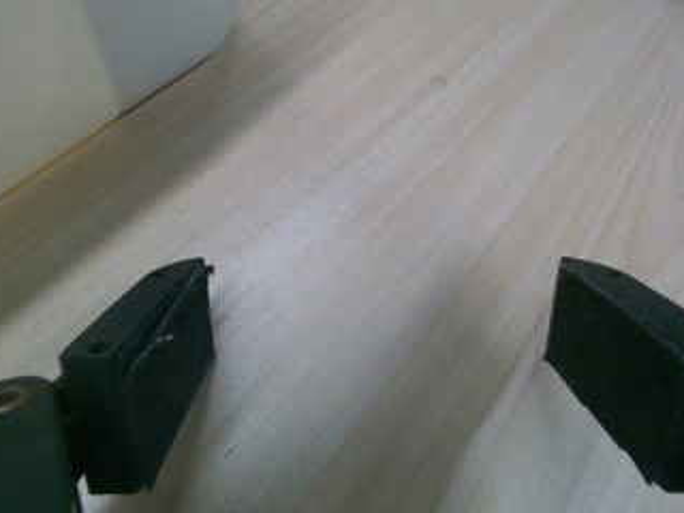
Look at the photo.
what depth is the spot at (257, 133) at
No need to be exact. Answer in a sentence.
I'd say 13 cm.
what depth is the spot at (667, 381) at
No need to be exact. Answer in a sentence.
I'd say 7 cm.
what depth is the spot at (353, 142) at
No need to be exact. Answer in a sentence.
I'd say 13 cm.
what depth is the spot at (452, 95) at
No need to be exact. Answer in a sentence.
I'd say 15 cm.
